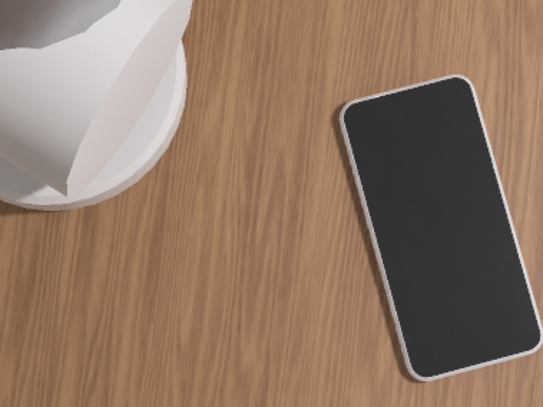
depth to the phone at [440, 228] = 72.0 centimeters.
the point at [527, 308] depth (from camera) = 71.6 centimeters.
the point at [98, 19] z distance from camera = 57.0 centimeters.
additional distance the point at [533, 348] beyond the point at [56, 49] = 14.6 centimeters.
